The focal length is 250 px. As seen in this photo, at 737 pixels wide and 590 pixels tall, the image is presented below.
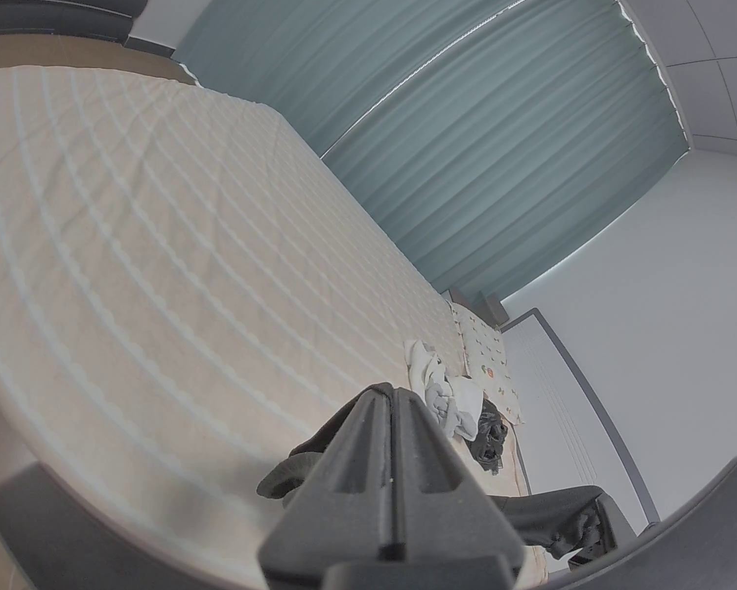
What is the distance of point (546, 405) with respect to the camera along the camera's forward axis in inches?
40.59

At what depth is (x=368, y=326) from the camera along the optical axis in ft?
2.398

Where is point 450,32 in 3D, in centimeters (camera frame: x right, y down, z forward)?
(47.1, -157.5, 99.9)

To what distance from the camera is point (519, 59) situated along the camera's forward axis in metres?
0.999

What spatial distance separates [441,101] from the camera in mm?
1247

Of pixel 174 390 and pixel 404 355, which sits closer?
pixel 174 390

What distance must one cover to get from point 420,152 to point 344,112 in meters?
0.556

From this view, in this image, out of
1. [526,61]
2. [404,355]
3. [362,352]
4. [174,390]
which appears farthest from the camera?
[526,61]

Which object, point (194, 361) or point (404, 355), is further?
point (404, 355)

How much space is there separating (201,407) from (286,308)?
0.868 ft

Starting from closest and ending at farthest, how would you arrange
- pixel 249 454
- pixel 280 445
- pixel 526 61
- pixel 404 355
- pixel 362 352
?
pixel 249 454
pixel 280 445
pixel 362 352
pixel 404 355
pixel 526 61

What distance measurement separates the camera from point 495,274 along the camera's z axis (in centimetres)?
179.7

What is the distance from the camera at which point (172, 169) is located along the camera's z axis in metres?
0.429

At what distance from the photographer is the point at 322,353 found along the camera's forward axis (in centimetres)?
53.4

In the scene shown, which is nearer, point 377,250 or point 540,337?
point 377,250

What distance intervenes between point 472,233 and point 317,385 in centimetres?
156.3

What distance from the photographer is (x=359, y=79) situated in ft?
4.086

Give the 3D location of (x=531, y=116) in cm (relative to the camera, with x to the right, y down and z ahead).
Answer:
(103.2, -111.6, 118.1)

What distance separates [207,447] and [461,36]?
2034mm

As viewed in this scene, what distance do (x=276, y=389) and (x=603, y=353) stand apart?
1434 mm

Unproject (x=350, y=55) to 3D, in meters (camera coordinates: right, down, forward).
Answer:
(-0.142, -1.471, 1.169)

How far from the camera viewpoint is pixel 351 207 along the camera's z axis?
1231 mm

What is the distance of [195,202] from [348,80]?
4.654 ft
